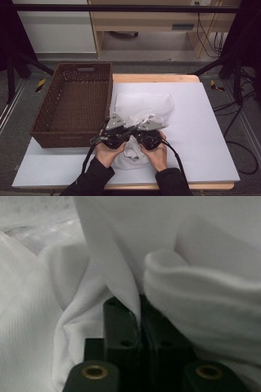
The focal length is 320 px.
please estimate depth for the spot at (157, 237) -> Looks like 112 mm.
depth of the spot at (119, 304) relative to the spot at (170, 379), how much more -> Just about 27 mm.
What distance separates the spot at (129, 224) from the camera? -> About 110 mm from the camera.
What distance separates the spot at (137, 213) from the camera? -> Roughly 109 mm from the viewpoint.
depth check: the spot at (132, 237) beyond the spot at (135, 357)? -> yes
